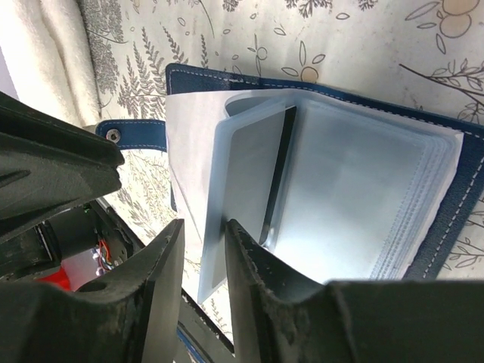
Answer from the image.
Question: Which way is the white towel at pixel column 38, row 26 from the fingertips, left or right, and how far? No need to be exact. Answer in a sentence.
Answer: Lining my fingers up with the white towel at pixel column 38, row 26 takes a sideways move of 6 in to the left.

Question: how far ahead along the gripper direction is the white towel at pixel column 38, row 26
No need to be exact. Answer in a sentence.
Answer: The remaining forward travel before the fingers are even with the white towel at pixel column 38, row 26 is 9 in.

